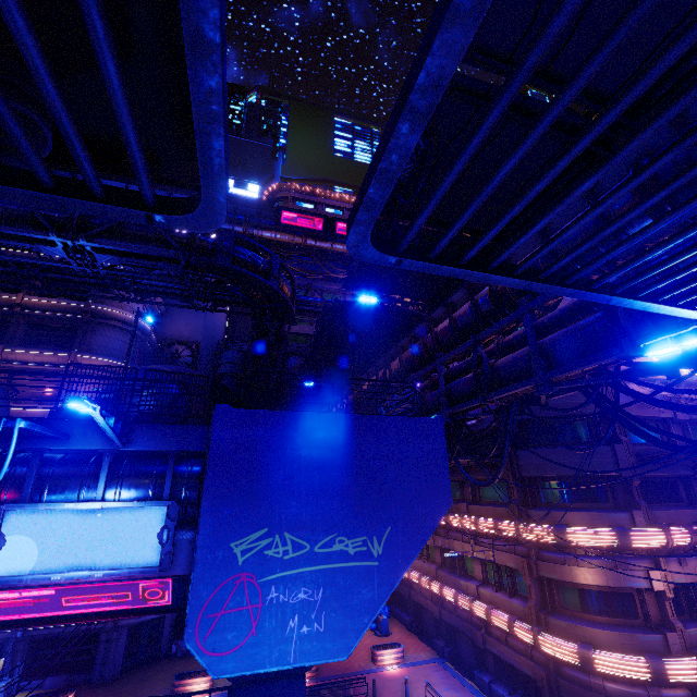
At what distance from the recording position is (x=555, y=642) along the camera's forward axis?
15.9m

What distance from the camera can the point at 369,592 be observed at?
9320 millimetres

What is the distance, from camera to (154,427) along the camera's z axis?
932cm

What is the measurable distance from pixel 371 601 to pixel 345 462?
11.8ft

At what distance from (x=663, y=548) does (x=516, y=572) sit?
286 inches

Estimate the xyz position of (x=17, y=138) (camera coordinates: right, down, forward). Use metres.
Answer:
(-1.03, -0.65, 1.09)

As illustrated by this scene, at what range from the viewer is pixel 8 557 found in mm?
7535

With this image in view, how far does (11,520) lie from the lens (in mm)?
7664

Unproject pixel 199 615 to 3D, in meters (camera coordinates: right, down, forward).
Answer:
(-3.47, 6.25, 8.14)

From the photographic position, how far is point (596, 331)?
851 cm

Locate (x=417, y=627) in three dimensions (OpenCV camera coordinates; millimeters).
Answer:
(5643, 22794, 28438)

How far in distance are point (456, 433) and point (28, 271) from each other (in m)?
26.6

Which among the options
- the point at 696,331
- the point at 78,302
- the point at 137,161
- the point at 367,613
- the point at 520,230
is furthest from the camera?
the point at 78,302

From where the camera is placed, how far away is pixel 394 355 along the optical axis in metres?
20.8

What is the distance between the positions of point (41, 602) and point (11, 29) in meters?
11.7

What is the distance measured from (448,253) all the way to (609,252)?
758mm

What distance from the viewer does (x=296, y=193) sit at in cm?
5831

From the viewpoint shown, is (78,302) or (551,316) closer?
(551,316)

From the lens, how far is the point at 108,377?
9.55 meters

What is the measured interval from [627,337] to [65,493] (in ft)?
44.3

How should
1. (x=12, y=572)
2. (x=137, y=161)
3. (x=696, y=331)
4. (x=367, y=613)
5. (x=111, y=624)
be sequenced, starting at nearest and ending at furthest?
(x=137, y=161)
(x=696, y=331)
(x=12, y=572)
(x=367, y=613)
(x=111, y=624)

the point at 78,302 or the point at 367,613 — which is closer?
the point at 367,613

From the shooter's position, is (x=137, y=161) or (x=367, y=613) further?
(x=367, y=613)
